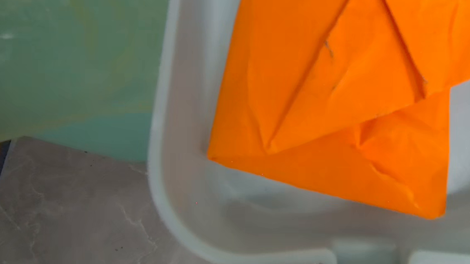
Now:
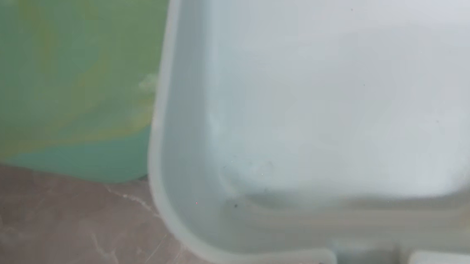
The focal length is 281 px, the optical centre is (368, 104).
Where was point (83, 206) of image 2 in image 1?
[112, 183]
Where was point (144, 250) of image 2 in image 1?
hidden
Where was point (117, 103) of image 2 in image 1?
[141, 82]
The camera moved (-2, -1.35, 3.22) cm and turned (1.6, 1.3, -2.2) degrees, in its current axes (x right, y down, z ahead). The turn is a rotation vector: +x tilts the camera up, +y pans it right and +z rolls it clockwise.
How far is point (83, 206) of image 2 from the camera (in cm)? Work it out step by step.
In image 1: (112, 183)
Lens distortion: small, but non-square pixels can throw off triangulation
Depth by eye ≈ 28.6 cm
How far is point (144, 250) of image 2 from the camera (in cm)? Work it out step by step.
In image 1: hidden, so can't triangulate
Depth by eye ≈ 27.7 cm
